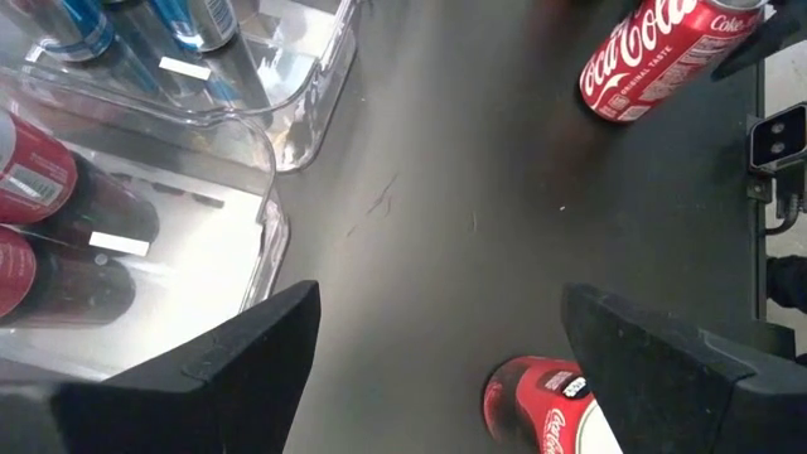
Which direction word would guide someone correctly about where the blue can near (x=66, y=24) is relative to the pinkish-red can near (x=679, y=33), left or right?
left

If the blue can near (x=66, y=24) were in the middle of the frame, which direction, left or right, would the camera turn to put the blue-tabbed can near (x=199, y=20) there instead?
right

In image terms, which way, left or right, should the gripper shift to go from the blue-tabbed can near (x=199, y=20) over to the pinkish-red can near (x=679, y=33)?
right

